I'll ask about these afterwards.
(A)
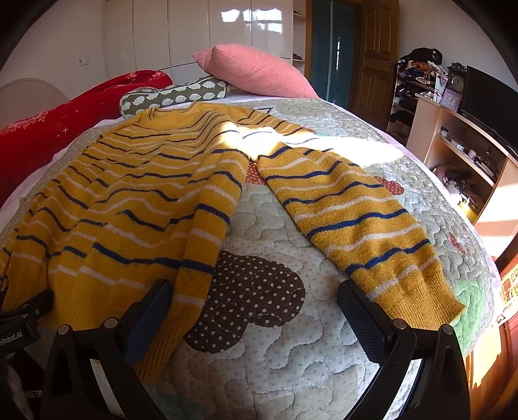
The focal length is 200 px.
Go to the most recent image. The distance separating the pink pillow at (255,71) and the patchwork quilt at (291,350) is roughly 66.2 centimeters.
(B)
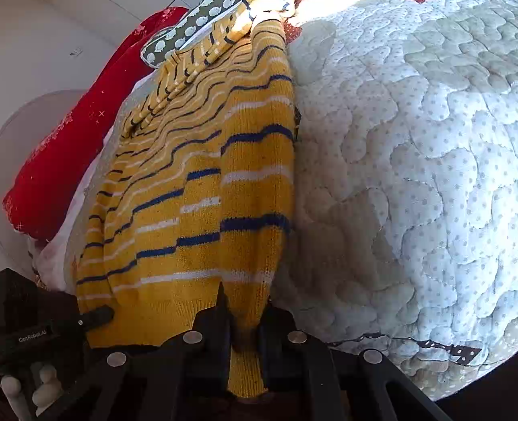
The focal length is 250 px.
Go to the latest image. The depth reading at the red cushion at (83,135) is 68.9 centimeters.
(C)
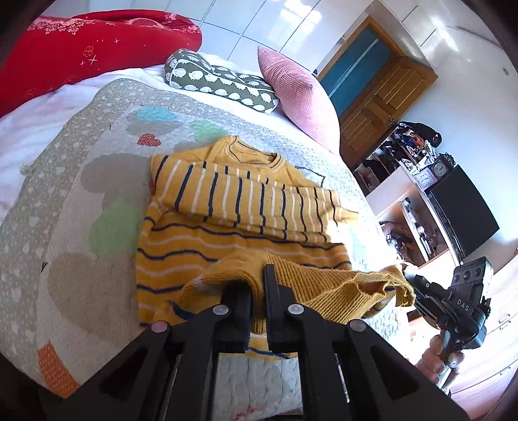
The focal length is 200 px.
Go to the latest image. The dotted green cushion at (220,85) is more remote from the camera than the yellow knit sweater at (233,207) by 23.0 centimeters.
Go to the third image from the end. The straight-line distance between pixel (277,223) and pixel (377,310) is 10.6 centimeters.
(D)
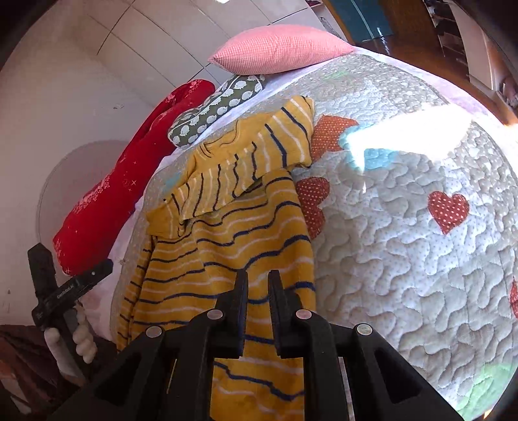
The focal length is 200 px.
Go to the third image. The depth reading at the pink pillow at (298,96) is 50.0 centimeters.
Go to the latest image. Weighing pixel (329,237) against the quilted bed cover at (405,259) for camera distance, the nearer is the quilted bed cover at (405,259).
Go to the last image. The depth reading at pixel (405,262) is 12.3 centimeters.
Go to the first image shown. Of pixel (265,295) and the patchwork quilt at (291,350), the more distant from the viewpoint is pixel (265,295).
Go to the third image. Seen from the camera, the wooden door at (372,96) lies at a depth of 224.0 centimeters.
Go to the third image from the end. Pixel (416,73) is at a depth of 9.3 centimeters.
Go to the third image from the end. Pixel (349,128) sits 10.8 centimeters from the camera.
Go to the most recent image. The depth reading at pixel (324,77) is 35.3 centimeters.
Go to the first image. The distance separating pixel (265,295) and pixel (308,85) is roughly 74.4 centimeters.
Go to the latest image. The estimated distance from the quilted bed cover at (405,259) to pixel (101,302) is 79.1 centimeters.
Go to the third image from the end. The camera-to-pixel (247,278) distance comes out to 10.1 centimeters.
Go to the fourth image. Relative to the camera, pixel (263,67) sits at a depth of 43.1 centimeters.
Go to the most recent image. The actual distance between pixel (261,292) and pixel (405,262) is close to 13.2 centimeters.
